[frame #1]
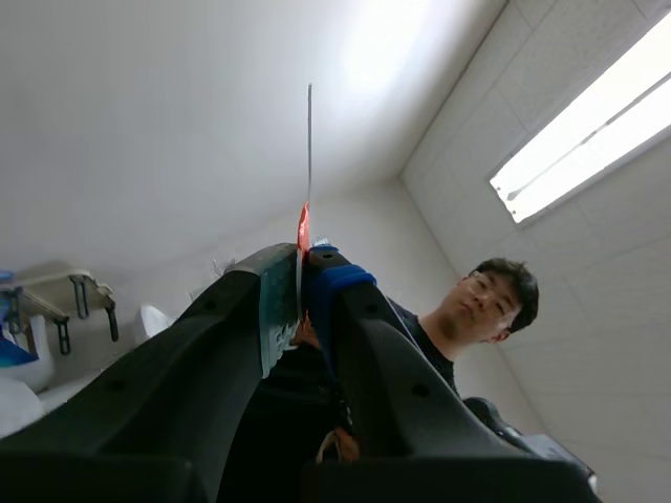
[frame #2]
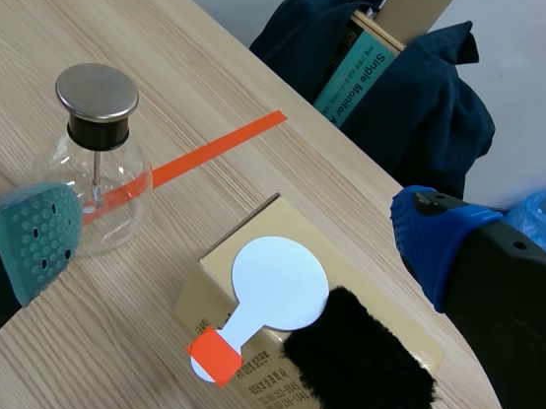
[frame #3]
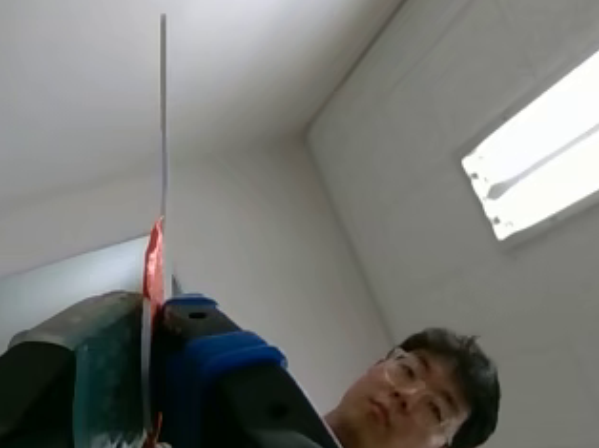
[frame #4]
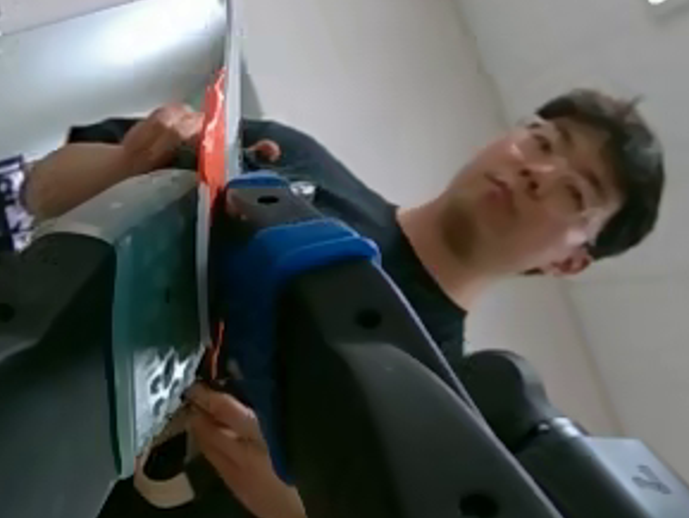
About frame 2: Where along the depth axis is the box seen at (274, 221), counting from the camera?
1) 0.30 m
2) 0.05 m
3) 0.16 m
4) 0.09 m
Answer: 1) 0.30 m
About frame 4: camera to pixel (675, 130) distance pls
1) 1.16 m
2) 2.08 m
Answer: 2) 2.08 m
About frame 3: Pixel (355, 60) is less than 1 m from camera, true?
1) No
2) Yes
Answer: 1) No
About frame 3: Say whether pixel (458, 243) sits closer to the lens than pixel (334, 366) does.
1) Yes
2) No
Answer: 1) Yes
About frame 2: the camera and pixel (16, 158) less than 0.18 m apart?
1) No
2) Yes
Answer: 1) No
